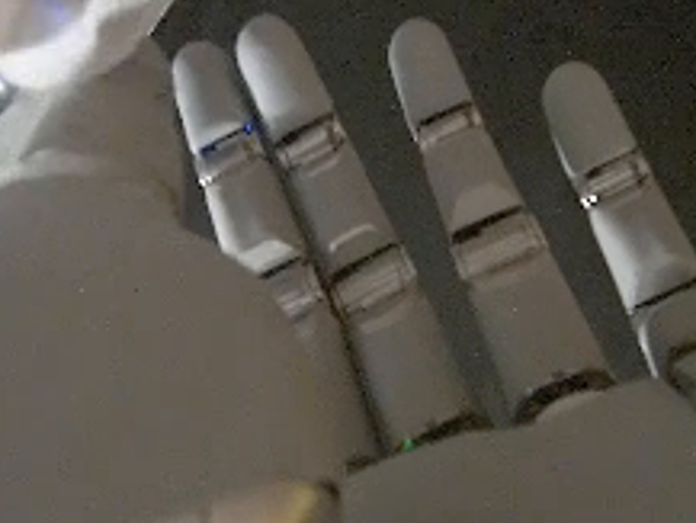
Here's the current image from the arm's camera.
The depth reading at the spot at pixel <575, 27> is 53.6 cm.
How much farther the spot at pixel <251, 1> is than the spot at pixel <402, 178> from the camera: 16.7 cm.
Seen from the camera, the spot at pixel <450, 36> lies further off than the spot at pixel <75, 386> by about 55.2 cm.
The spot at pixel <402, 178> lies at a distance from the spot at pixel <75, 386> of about 56.2 cm.
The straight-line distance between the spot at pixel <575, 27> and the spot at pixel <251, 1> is 37.3 cm.
